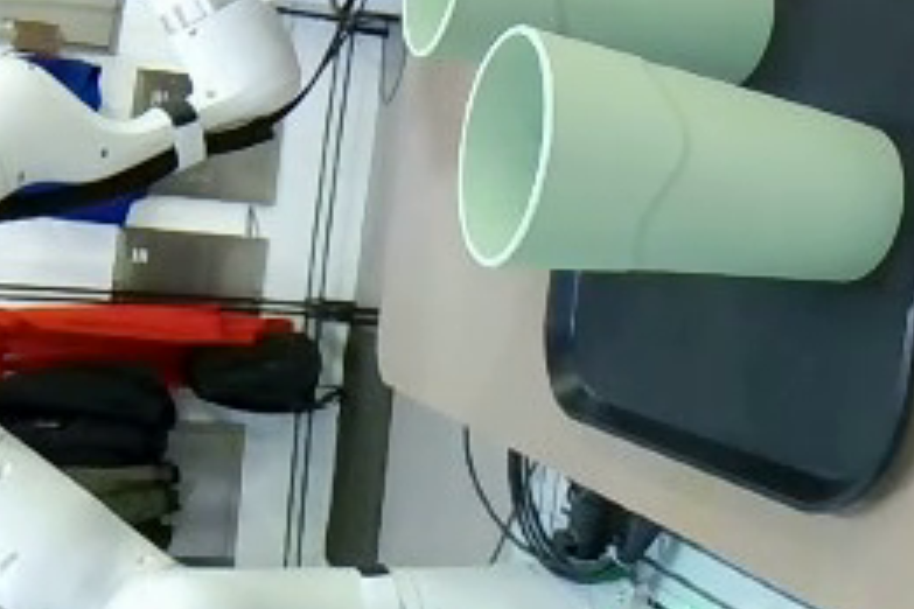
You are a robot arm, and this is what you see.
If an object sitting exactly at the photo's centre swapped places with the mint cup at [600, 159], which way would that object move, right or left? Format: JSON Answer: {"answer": "right"}
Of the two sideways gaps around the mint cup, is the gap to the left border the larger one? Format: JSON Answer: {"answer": "yes"}
